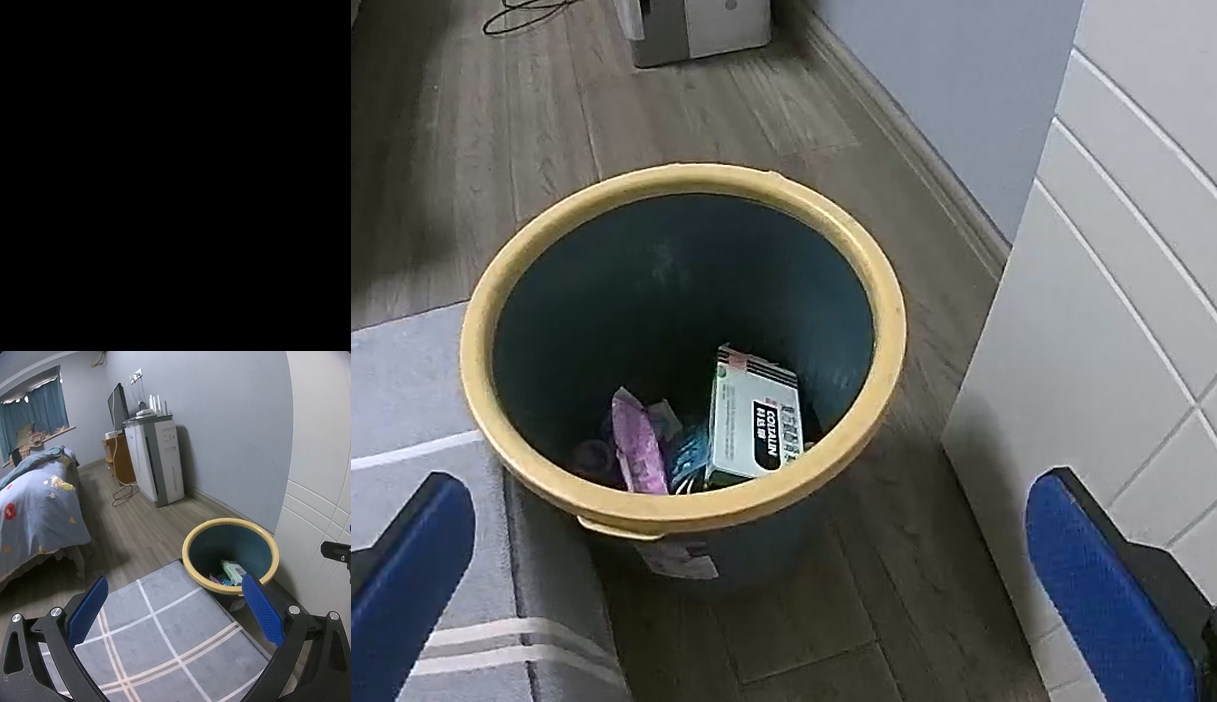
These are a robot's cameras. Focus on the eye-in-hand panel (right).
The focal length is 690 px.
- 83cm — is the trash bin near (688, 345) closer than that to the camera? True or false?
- true
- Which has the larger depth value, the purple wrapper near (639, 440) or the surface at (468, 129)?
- the surface at (468, 129)
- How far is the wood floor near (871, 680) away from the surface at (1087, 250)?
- 36.8cm
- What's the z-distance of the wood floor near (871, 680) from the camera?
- 50.6cm
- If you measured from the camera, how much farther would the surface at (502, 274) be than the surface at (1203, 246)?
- 14.3cm
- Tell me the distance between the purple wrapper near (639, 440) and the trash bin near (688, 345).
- 11.1cm
